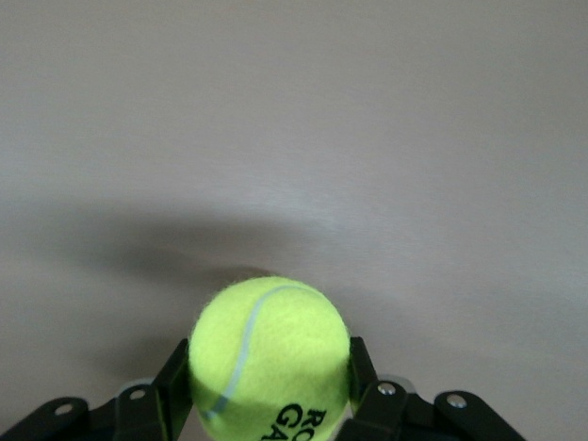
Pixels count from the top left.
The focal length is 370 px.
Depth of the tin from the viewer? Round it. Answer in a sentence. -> I can't spot any tin.
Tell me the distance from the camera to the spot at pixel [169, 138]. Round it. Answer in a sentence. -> The range from the camera to the spot at pixel [169, 138] is 8 inches.
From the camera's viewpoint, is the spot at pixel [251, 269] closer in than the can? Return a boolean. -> I can't tell, because I don't see any can.
